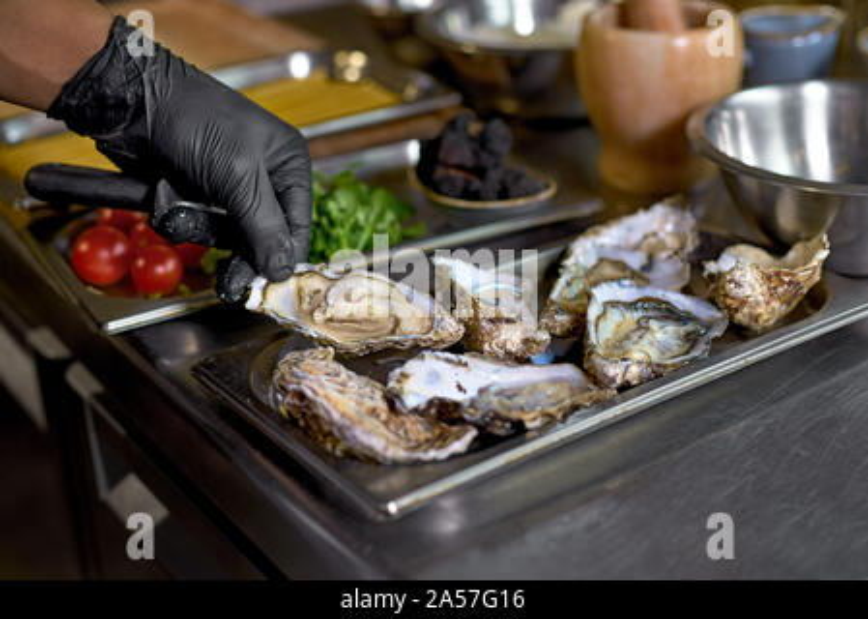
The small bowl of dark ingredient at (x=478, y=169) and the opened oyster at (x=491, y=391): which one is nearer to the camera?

the opened oyster

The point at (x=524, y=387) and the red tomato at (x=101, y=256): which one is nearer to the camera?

the point at (x=524, y=387)

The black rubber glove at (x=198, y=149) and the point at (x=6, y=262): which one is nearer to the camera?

the black rubber glove at (x=198, y=149)

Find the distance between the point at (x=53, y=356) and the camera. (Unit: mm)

approx. 942 mm

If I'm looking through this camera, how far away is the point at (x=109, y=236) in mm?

approx. 901 mm

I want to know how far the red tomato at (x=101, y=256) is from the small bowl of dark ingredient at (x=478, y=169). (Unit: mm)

approx. 242 mm

